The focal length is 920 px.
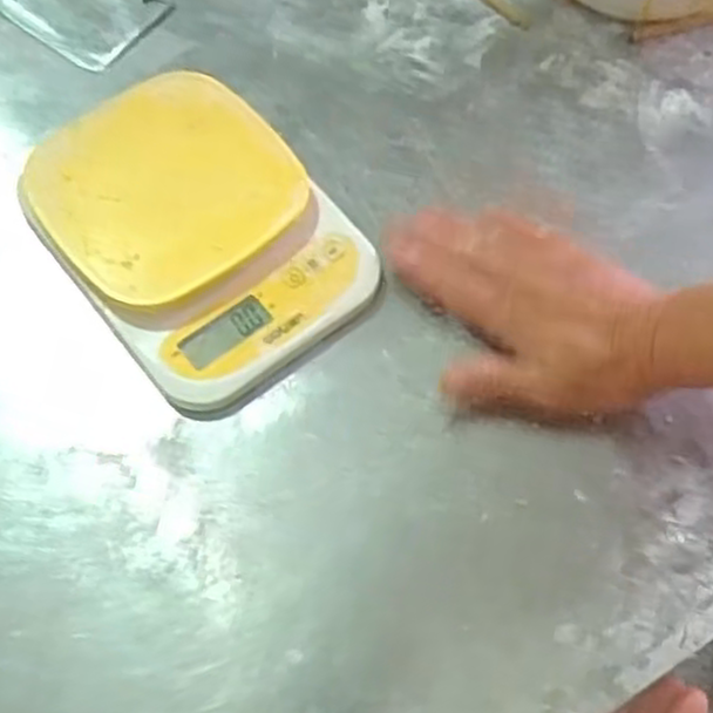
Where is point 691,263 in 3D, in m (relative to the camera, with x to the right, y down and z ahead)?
(0.199, -0.055, 0.549)

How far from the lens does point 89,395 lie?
1.692 feet

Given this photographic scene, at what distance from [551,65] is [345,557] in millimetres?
363

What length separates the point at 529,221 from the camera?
1.832 ft

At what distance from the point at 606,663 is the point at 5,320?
382mm

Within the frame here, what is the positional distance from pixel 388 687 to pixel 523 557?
3.81 inches

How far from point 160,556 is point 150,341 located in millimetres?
119

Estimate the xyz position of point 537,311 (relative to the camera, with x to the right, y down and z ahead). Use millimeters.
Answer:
(97, -24, 494)

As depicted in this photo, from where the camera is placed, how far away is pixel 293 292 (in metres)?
0.52

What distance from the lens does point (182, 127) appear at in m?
0.55

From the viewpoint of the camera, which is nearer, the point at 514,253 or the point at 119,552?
the point at 119,552

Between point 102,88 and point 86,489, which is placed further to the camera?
point 102,88

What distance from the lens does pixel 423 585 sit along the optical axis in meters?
0.47

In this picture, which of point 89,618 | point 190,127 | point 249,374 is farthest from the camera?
point 190,127

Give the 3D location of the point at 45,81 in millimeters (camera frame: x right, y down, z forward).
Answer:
(-205, -181, 609)

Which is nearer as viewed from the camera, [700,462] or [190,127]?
[700,462]

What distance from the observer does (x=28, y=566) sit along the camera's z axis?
468 mm

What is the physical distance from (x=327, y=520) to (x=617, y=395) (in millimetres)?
164

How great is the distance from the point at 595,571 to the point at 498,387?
108mm

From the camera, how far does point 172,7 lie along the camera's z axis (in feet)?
2.10

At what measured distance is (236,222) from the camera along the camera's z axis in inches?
21.08

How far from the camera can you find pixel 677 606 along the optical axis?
467mm

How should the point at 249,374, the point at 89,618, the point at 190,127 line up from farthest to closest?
the point at 190,127, the point at 249,374, the point at 89,618
